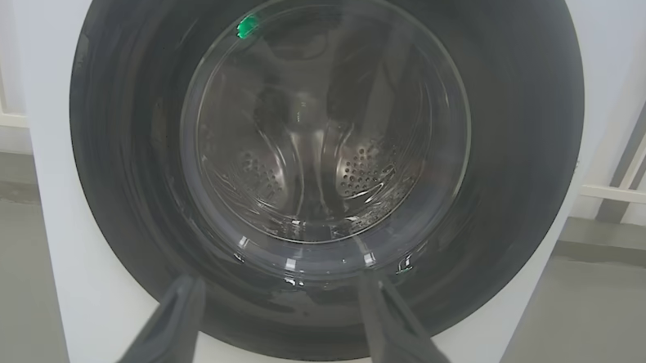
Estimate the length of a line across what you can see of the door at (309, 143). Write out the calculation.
Physical span ≈ 47.8 cm
Edge pixels: (72, 143), (579, 143)
Span in the image = 579 − 72 = 507 px
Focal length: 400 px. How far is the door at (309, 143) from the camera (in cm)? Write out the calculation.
Depth = focal length × physical span / span in the image = 400 × 47.8 / 507 = 37.7 cm
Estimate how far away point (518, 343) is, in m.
0.922
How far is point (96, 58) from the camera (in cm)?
34.5
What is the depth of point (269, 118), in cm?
44.0
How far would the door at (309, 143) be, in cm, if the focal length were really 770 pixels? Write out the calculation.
Depth = focal length × physical span / span in the image = 770 × 47.8 / 507 = 72.6 cm
